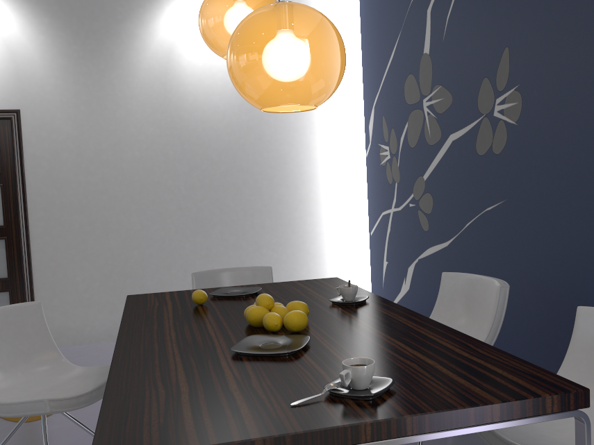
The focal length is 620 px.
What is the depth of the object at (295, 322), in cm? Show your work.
Edges: (283, 321), (308, 321)
Real span: about 8.8 cm
Span in pixels = 308 - 283 = 25 px
Depth = focal length * real span / span in pixels = 620 * 8.8 / 25 = 218.2 cm
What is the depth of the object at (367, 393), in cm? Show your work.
Edges: (335, 396), (391, 378)
Real span: about 14.6 cm
Span in pixels = sqrt((391 - 335)^2 + (396 - 378)^2) = 59 px
Depth = focal length * real span / span in pixels = 620 * 14.6 / 59 = 153.4 cm
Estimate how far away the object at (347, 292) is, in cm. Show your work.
Edges: (336, 287), (358, 287)
Real span: about 9.4 cm
Span in pixels = 358 - 336 = 22 px
Depth = focal length * real span / span in pixels = 620 * 9.4 / 22 = 264.9 cm
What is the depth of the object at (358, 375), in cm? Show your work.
Edges: (340, 373), (374, 373)
Real span: about 8.3 cm
Span in pixels = 374 - 340 = 34 px
Depth = focal length * real span / span in pixels = 620 * 8.3 / 34 = 151.4 cm
